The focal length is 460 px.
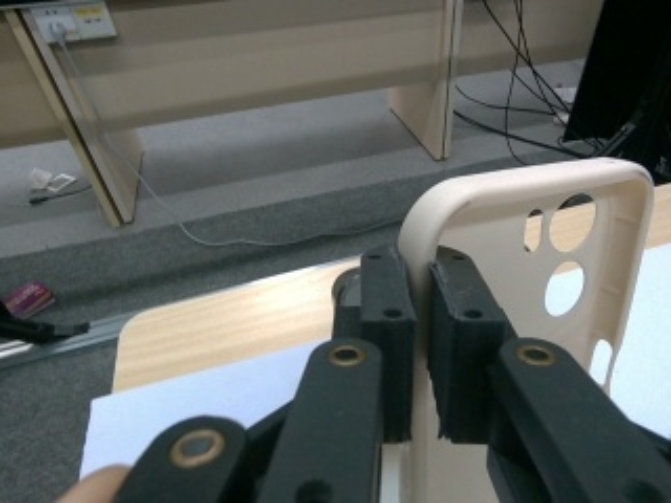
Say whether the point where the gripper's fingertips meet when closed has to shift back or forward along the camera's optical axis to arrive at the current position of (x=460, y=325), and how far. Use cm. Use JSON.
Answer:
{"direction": "back", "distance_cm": 4.0}

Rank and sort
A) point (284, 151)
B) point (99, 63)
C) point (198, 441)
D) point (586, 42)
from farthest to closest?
point (284, 151) > point (586, 42) > point (99, 63) > point (198, 441)

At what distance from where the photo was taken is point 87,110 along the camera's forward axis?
4.667 feet

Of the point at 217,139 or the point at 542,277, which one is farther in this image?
the point at 217,139

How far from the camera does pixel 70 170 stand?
6.527 ft

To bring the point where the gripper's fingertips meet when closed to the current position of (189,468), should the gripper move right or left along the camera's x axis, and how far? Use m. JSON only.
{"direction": "left", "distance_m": 0.036}

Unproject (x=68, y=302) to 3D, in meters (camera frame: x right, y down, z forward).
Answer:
(-0.776, 0.150, 1.393)

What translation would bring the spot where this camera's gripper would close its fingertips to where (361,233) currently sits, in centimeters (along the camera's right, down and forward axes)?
(7.1, -6.7, 139.9)

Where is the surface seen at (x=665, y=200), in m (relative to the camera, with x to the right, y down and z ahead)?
(0.356, -0.056, 0.459)

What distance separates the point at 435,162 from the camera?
1805mm

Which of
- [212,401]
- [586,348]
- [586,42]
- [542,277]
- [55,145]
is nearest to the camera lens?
[542,277]

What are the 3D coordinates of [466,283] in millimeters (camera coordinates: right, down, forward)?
(25, 6, 86)

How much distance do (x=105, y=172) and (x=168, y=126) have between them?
30.30 inches

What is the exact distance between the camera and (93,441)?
0.970 ft

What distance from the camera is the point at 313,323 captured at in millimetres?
376

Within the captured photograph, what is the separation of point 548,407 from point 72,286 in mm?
1618

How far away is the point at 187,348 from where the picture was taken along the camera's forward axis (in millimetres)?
373

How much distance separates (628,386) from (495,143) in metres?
1.741

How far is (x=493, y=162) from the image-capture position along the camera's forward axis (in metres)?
1.751

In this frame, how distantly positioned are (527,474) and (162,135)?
92.44 inches

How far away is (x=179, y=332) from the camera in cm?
38.7

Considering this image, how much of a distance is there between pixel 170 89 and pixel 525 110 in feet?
4.977

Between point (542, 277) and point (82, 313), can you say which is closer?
point (542, 277)

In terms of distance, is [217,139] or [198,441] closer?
[198,441]

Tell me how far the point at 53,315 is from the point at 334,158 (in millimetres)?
1117

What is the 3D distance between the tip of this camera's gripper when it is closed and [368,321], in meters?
0.039

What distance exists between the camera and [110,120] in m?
1.462
